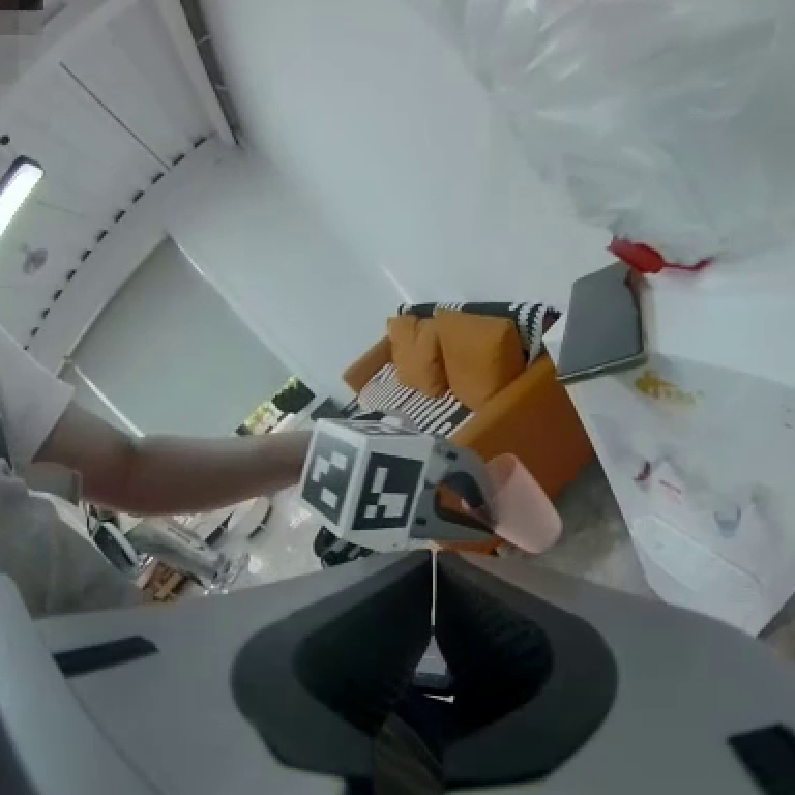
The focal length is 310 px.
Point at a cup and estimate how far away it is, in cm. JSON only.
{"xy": [520, 504], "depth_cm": 29.0}
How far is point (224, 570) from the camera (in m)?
2.043
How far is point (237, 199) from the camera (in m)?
2.243
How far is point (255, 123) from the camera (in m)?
1.583
